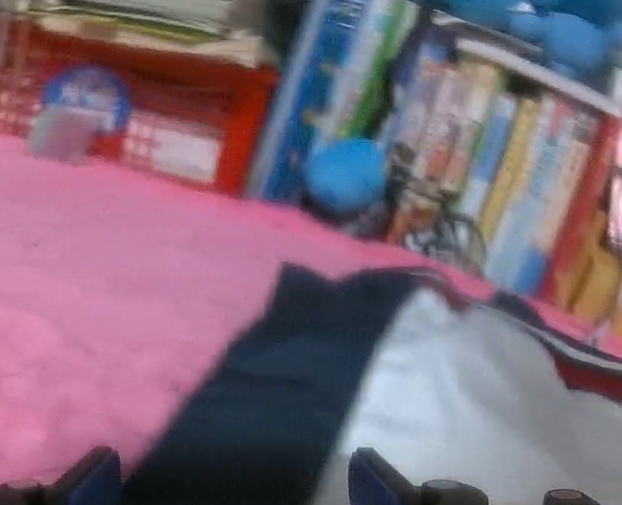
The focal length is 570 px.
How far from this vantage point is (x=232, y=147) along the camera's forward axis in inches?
21.18

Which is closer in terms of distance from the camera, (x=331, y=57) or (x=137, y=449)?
(x=137, y=449)

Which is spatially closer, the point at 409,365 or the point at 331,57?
the point at 409,365

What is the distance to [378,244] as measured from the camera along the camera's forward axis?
1.813 ft

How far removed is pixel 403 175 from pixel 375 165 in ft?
0.22

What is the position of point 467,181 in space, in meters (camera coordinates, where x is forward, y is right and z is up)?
(0.590, 0.168, 0.078)

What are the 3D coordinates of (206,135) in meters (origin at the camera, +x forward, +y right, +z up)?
(0.537, -0.099, 0.115)

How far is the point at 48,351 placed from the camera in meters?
0.23

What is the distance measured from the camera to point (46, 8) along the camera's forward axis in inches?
18.42

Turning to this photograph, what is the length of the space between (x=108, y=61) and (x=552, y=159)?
0.47m

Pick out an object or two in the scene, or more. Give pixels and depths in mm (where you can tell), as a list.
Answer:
- white shirt [543, 463]
- red crate [119, 108]: 538 mm

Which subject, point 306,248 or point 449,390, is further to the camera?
point 306,248

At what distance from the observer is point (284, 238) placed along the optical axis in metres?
0.49

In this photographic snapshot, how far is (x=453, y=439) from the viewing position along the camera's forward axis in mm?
194

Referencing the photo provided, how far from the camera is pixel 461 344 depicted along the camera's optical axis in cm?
23.6

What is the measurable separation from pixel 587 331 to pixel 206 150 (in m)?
0.42

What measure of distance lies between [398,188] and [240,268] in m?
0.24

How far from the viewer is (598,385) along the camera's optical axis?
0.34m
